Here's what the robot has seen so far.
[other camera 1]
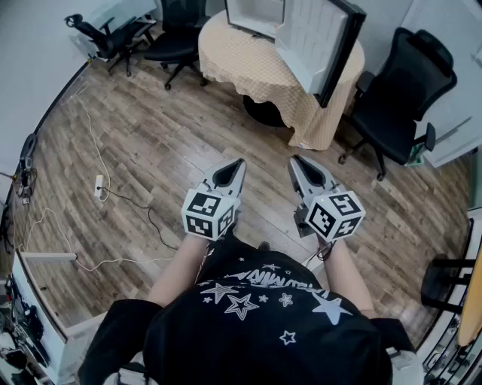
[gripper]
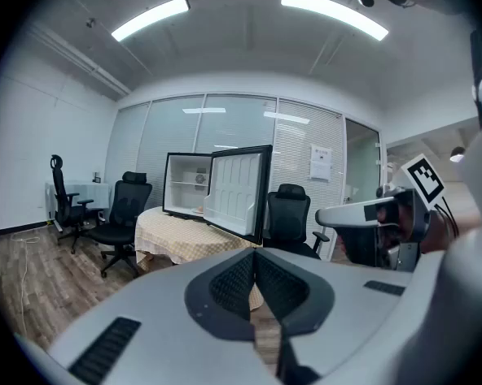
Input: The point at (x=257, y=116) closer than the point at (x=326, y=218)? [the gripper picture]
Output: No.
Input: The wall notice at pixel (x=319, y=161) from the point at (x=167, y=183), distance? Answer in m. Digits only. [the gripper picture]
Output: 1.826
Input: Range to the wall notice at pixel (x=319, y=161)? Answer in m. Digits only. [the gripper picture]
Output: 1.508
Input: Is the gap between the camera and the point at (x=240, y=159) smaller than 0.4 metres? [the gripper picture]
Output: No.
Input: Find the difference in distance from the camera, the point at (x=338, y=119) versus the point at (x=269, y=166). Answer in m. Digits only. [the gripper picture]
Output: 0.925
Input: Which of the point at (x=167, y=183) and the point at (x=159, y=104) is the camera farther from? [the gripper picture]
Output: point at (x=159, y=104)
